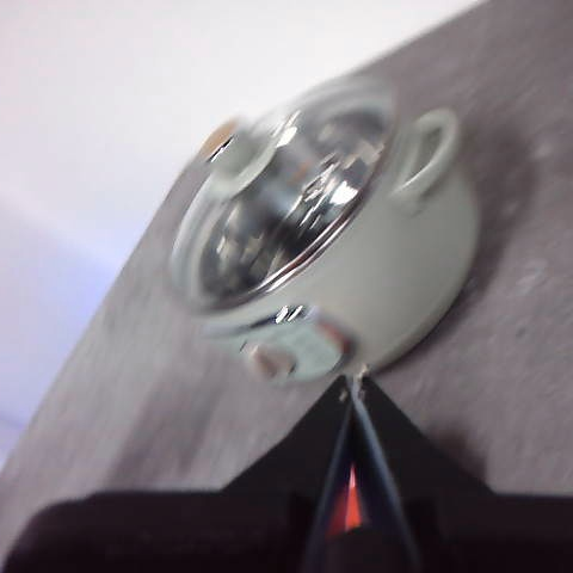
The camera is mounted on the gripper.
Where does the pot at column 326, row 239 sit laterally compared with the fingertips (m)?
0.016 m to the left, approximately.
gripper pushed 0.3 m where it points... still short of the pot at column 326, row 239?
No
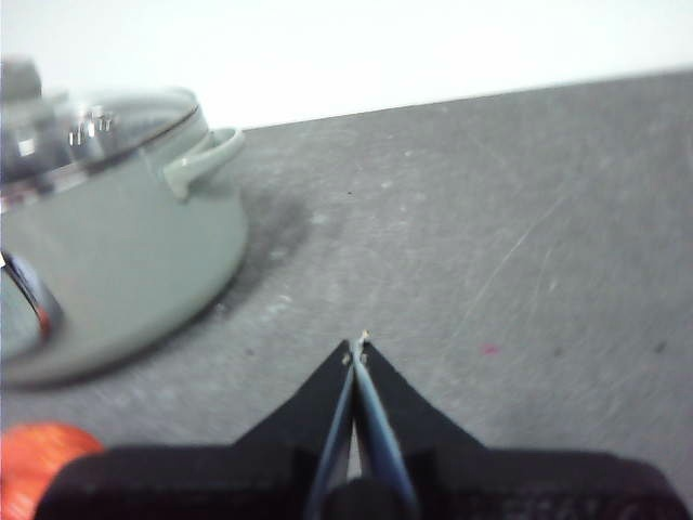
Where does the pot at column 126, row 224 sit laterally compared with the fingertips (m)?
0.140 m to the left, approximately.
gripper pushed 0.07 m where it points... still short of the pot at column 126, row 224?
Yes
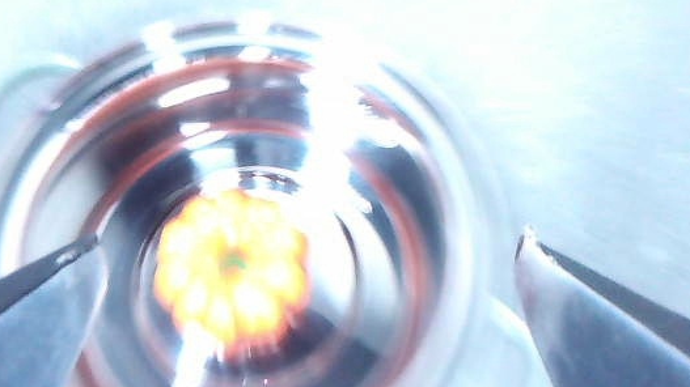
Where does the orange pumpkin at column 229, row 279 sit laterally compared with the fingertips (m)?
0.038 m to the left, approximately.
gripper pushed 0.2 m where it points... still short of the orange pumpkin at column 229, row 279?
No
